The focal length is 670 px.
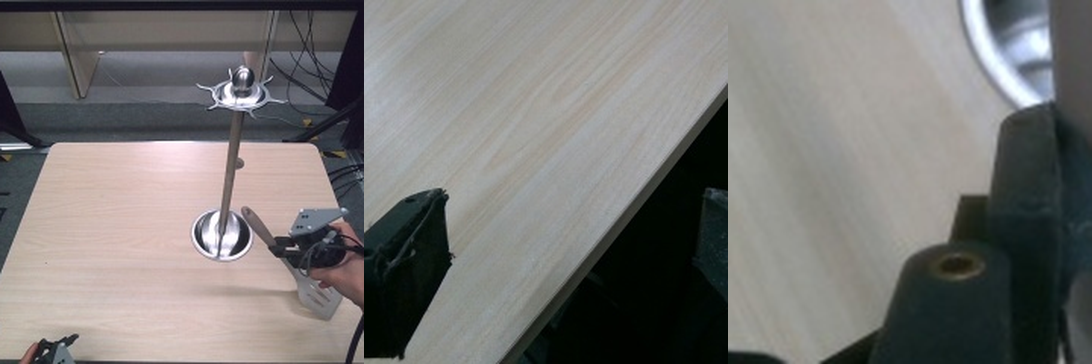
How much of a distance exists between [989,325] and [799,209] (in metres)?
0.179

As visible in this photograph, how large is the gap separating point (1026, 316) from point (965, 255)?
0.011 metres

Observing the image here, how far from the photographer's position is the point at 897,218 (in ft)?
0.765

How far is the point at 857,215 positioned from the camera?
234mm

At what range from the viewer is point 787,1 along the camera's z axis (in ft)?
0.862

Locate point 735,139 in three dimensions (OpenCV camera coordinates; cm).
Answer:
(-5.8, -1.6, 24.6)

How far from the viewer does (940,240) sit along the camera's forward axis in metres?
0.230

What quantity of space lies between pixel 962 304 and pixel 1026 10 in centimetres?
20.3

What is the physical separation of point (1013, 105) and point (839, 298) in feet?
0.292

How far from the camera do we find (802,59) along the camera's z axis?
0.254 metres

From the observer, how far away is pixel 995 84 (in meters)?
0.245

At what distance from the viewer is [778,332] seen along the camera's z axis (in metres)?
0.224

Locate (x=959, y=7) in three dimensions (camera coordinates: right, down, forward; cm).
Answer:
(1.9, -6.8, 25.8)

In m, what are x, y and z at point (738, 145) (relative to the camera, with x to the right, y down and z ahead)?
(-0.057, -0.013, 0.245)

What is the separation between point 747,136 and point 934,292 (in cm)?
18.8

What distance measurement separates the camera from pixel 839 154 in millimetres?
242

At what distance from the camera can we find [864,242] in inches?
9.10
